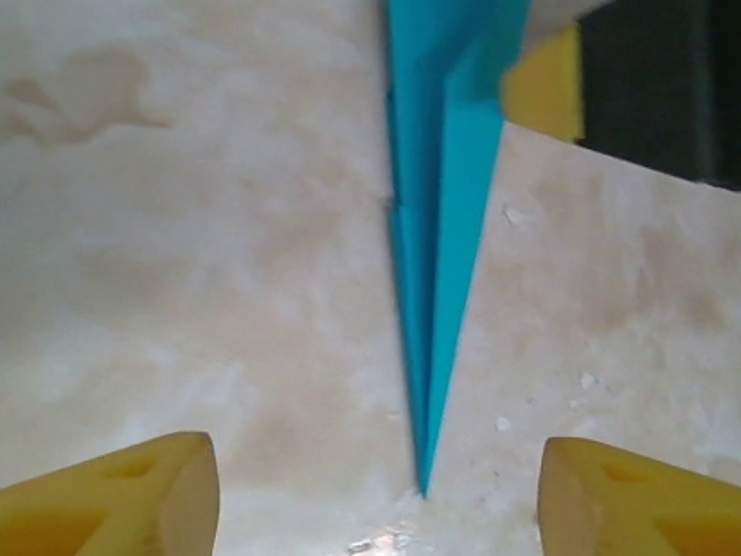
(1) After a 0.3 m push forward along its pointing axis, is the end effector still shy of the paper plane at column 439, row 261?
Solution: No
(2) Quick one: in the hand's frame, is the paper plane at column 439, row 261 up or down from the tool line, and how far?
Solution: Down 5.0 cm
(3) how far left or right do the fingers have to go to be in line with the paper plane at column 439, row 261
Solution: Right 2.1 cm
